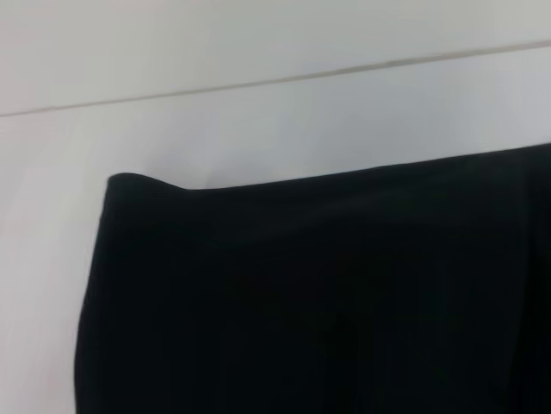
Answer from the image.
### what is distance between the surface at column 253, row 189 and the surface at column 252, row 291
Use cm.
around 7.0 centimeters

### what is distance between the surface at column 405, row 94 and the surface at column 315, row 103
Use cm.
around 6.0 centimeters

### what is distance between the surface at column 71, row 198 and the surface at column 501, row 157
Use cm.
around 32.2 centimeters

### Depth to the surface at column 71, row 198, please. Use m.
around 0.422 meters

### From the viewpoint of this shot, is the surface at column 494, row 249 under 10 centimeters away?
no

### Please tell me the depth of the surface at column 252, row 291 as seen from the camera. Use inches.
around 11.3 inches

